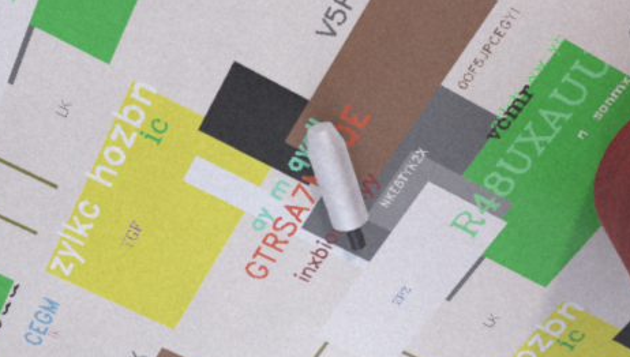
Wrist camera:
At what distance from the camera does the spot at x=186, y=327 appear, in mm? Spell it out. two hundred thirty-three millimetres
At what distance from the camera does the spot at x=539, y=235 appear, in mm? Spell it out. two hundred eighteen millimetres
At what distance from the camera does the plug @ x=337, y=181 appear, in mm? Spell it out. one hundred ninety-four millimetres
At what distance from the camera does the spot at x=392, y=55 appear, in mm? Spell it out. one hundred eighty-nine millimetres
